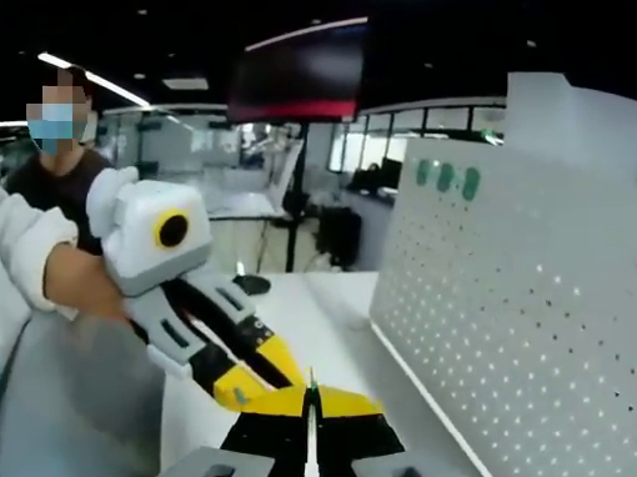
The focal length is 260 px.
Seen from the camera, the spot at x=148, y=221 lies at a depth of 0.13 meters.
Of the pair the spot at x=194, y=75 and the spot at x=354, y=137, the one farther out is the spot at x=354, y=137.
In camera coordinates, the spot at x=141, y=75 has a depth of 3.24 meters.
Of the spot at x=365, y=244 and the spot at x=311, y=167, the one with the larger depth is the spot at x=311, y=167.
The spot at x=99, y=214 has a depth from the camera of 0.12 meters.
